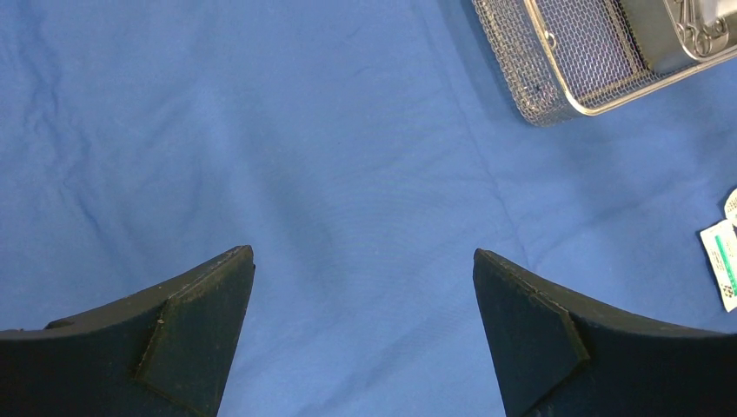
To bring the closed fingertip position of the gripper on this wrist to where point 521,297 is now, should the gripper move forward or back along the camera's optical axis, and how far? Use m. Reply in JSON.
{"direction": "back", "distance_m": 0.047}

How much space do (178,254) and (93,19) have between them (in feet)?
0.616

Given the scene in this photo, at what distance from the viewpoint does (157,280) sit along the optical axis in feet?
0.899

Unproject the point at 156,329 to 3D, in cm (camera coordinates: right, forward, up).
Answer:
(-4.7, 8.2, -2.6)

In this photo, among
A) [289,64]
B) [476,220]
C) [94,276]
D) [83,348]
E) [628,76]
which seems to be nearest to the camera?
[83,348]

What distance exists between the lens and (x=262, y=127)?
0.998 feet

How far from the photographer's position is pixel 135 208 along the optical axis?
0.902 ft

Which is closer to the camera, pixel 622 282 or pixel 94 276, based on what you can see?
pixel 94 276

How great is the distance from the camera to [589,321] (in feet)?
0.247

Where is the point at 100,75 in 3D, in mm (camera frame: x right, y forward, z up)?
(-200, 277, 101)

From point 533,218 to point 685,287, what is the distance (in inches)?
8.01

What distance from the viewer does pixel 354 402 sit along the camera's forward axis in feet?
0.989

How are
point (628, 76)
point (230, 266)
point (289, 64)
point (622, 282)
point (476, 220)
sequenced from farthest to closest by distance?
1. point (628, 76)
2. point (622, 282)
3. point (476, 220)
4. point (289, 64)
5. point (230, 266)

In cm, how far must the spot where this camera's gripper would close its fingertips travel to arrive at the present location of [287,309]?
16.9

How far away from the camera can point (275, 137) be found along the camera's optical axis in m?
0.306

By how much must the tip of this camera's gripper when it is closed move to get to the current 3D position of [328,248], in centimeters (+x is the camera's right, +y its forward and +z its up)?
(-3.1, 15.9, -1.2)

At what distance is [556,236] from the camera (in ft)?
1.200

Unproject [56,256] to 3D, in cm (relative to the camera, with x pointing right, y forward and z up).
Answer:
(-21.8, 25.9, -3.2)

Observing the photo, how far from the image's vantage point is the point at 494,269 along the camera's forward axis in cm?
12.7

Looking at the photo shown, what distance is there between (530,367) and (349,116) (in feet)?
0.864

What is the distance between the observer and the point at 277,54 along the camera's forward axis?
1.026 feet

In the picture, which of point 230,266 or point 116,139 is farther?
point 116,139

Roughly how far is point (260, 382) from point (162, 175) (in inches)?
6.83

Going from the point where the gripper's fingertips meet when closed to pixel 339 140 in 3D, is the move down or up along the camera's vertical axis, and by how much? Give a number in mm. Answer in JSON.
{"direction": "up", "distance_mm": 78}

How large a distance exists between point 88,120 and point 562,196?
1.360 ft

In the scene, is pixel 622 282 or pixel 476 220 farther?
pixel 622 282

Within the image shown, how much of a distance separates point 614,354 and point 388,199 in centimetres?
26.5
